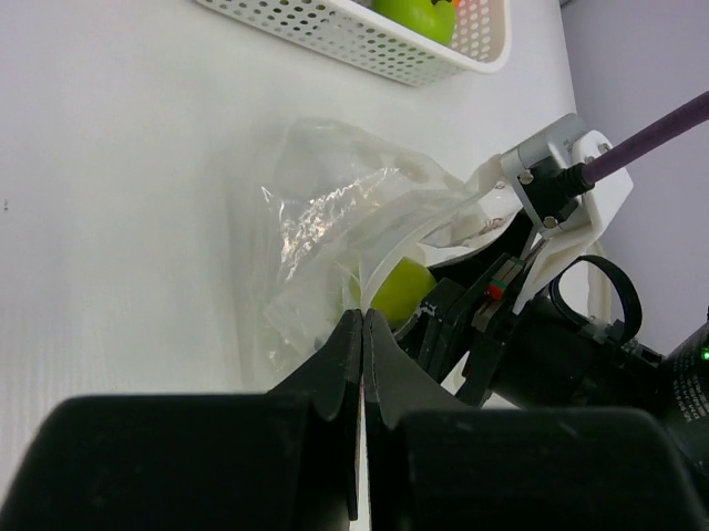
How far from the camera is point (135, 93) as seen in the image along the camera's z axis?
11.08 inches

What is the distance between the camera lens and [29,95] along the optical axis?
24.5 cm

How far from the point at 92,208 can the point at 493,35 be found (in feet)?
1.314

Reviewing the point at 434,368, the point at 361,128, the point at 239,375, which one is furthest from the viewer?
the point at 361,128

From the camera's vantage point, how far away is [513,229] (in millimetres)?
215

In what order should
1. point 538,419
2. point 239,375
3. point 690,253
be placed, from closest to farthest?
1. point 538,419
2. point 239,375
3. point 690,253

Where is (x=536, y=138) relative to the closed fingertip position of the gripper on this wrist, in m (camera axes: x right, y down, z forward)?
(0.065, -0.067, 0.011)

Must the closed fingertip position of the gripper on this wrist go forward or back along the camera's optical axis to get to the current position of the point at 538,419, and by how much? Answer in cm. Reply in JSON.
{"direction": "back", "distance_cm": 11.6}

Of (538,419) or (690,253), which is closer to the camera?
(538,419)

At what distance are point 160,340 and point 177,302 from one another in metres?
0.026

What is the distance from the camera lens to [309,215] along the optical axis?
1.127 ft

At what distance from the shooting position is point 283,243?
330 mm

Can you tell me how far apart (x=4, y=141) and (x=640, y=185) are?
0.782 m

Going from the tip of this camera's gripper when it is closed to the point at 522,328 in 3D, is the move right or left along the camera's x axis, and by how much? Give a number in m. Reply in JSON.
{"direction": "right", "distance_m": 0.075}

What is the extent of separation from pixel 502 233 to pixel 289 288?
0.541 ft

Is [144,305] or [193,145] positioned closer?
[144,305]

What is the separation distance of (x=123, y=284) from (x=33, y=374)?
6.5 centimetres

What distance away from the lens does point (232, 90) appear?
1.066ft

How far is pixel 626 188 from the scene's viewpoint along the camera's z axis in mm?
168

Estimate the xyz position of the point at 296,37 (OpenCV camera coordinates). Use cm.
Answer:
(-5.2, -18.6, 34.8)

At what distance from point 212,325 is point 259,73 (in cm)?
20.1

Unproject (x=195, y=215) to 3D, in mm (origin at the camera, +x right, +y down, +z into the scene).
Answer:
(-113, -35, 295)

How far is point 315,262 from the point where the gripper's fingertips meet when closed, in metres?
0.186

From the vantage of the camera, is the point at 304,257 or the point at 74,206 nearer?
the point at 74,206

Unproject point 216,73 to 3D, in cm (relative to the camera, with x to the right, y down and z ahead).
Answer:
(-10.7, -14.3, 31.9)

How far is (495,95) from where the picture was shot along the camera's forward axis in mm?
560

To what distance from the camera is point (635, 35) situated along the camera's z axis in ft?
2.247
